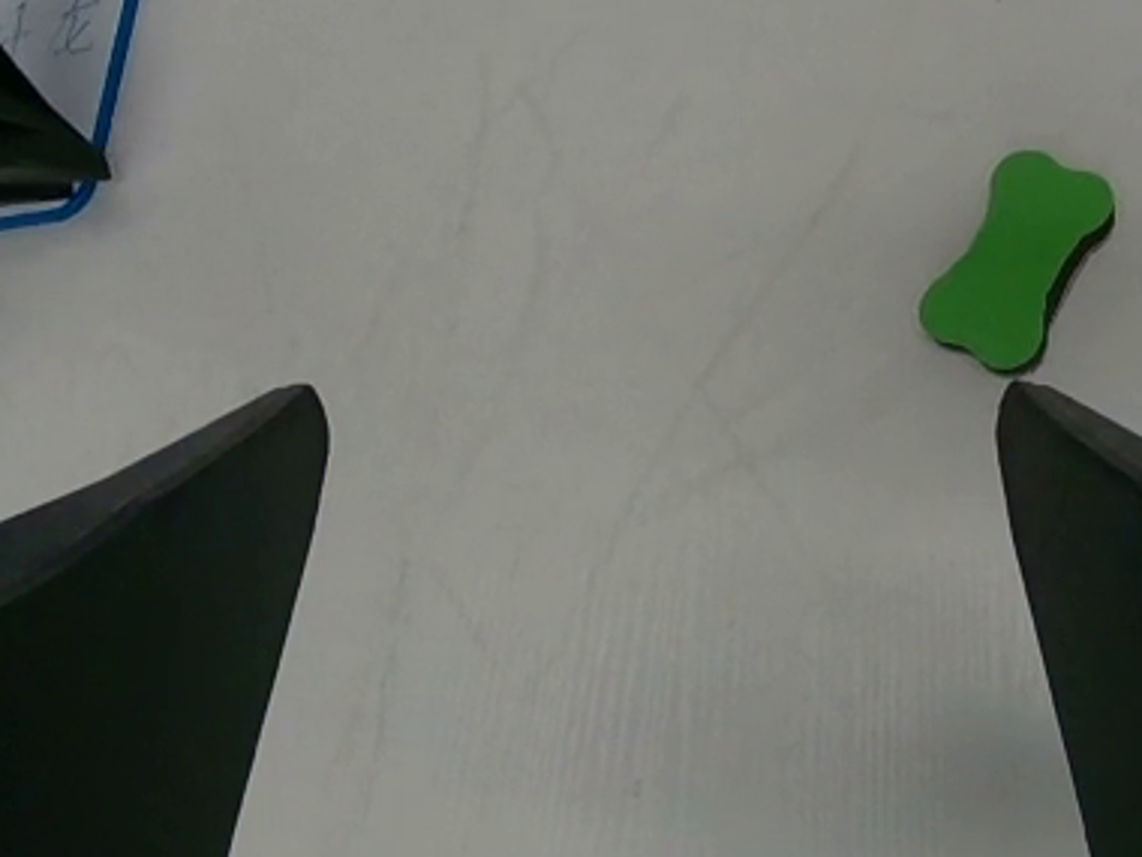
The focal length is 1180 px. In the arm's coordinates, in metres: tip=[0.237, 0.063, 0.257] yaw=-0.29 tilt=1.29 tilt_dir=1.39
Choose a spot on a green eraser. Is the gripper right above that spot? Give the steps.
Green eraser: at (1017, 263)
Going straight down, the gripper lands at: (948, 618)
Gap right in the image ≈ 0.034 m
Gap up in the image ≈ 0.109 m
Image right, in the arm's axes = (cos(yaw), sin(yaw)) = (cos(-0.29), sin(-0.29)) = (0.958, -0.286)
Image up, in the arm's axes = (-sin(yaw), cos(yaw)) = (0.286, 0.958)
Move = gap right · image right + gap up · image up = 0.034 · (0.958, -0.286) + 0.109 · (0.286, 0.958) = (0.064, 0.095) m
New position = tip + move = (0.237, 0.063) + (0.064, 0.095) = (0.301, 0.158) m
Distance to move = √(0.064² + 0.095²) = 0.115 m
Lined up (within 0.02 m)? 0.115 ≥ 0.02, so no
